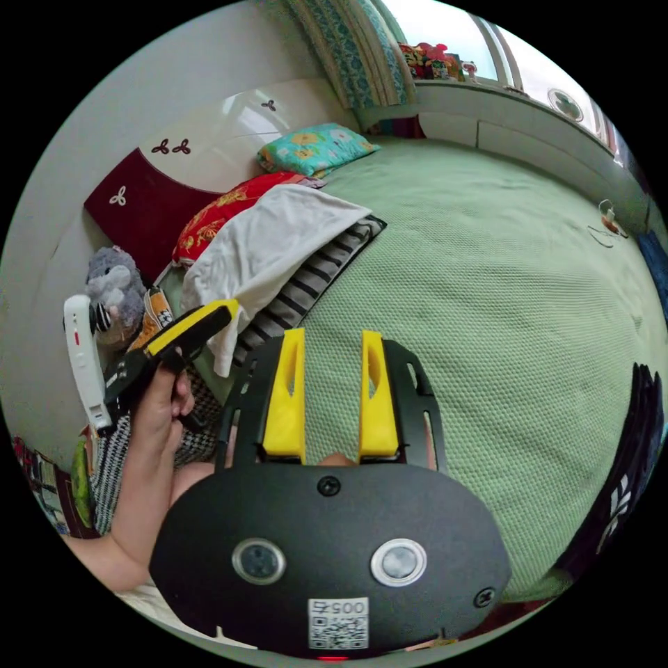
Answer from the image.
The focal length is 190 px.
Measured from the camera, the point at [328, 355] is 327 millimeters away.
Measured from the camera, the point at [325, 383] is 300 millimeters away.
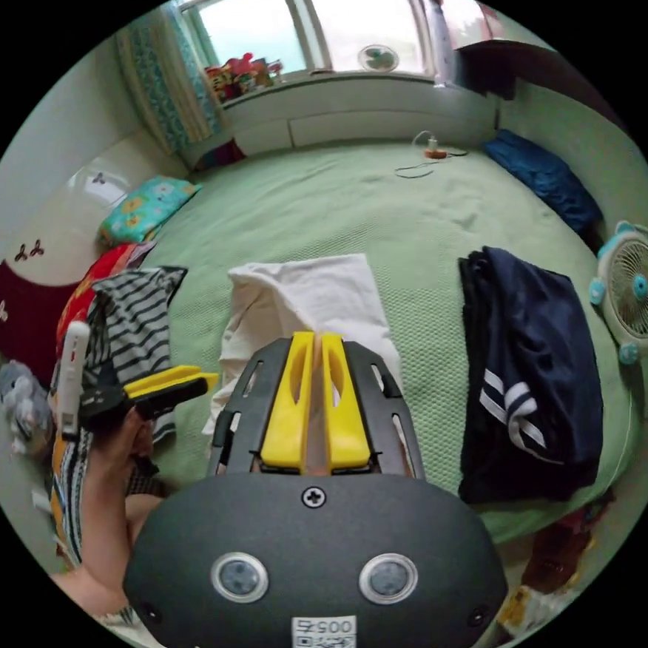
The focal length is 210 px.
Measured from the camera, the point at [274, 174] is 898 millimeters away.
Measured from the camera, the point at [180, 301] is 494 millimeters away.
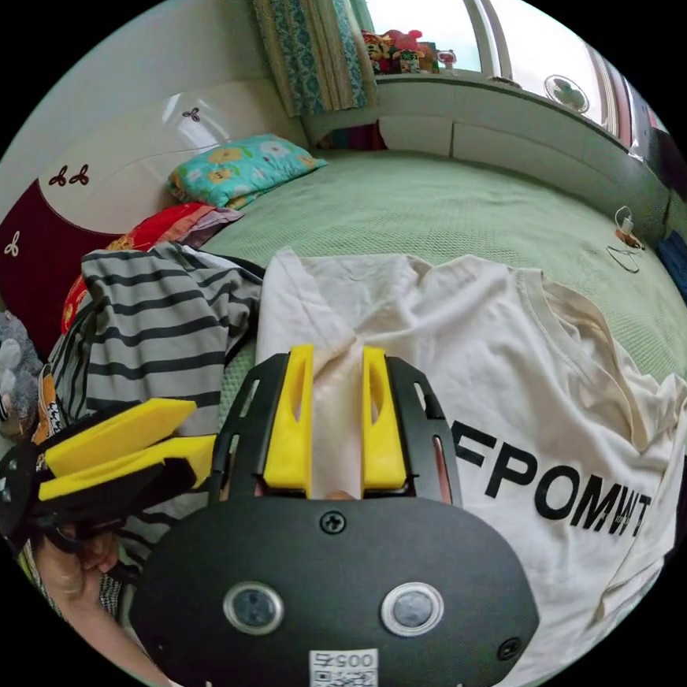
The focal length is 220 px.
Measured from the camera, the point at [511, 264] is 283 millimeters away.
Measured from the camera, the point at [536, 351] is 188 millimeters away.
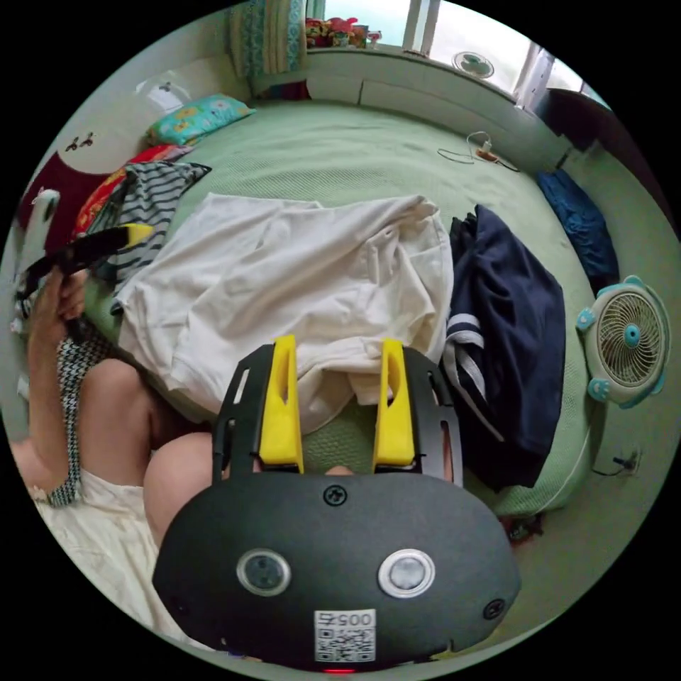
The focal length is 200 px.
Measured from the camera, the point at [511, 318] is 192 millimeters away.
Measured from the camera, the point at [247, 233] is 334 millimeters away.
